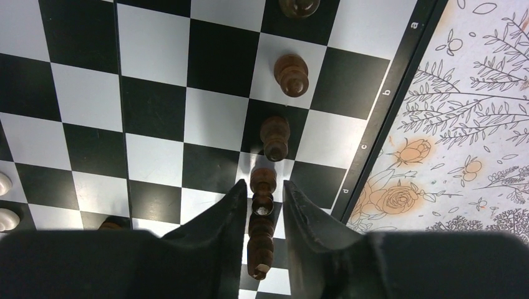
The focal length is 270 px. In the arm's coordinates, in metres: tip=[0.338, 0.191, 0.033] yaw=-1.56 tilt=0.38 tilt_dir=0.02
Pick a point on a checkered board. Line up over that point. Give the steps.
Checkered board: pixel (140, 91)
Going straight down, the gripper lands at: (265, 185)
Error right in the picture ≈ -0.061 m
Error up in the picture ≈ 0.052 m
Picture right, in the arm's axes = (cos(yaw), sin(yaw)) = (cos(-1.56), sin(-1.56)) = (0.011, -1.000)
Picture up, in the arm's axes = (-sin(yaw), cos(yaw)) = (1.000, 0.011)
Move = error right · picture right + error up · picture up = -0.061 · (0.011, -1.000) + 0.052 · (1.000, 0.011) = (0.051, 0.062) m
Goal = tip + move = (0.338, 0.191) + (0.051, 0.062) = (0.389, 0.253) m
Distance to move = √(0.051² + 0.062²) = 0.080 m
Already lined up (within 0.02 m)? 0.080 ≥ 0.02, so no
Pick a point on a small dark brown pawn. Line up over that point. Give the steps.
Small dark brown pawn: pixel (274, 127)
Going straight down, the gripper lands at: (265, 185)
Error right in the picture ≈ 0.005 m
Error up in the picture ≈ 0.034 m
Picture right, in the arm's axes = (cos(yaw), sin(yaw)) = (cos(-1.56), sin(-1.56)) = (0.011, -1.000)
Picture up, in the arm's axes = (-sin(yaw), cos(yaw)) = (1.000, 0.011)
Move = error right · picture right + error up · picture up = 0.005 · (0.011, -1.000) + 0.034 · (1.000, 0.011) = (0.034, -0.005) m
Goal = tip + move = (0.338, 0.191) + (0.034, -0.005) = (0.372, 0.186) m
Distance to move = √(0.034² + (-0.005)²) = 0.034 m
Already lined up (within 0.02 m)? 0.034 ≥ 0.02, so no
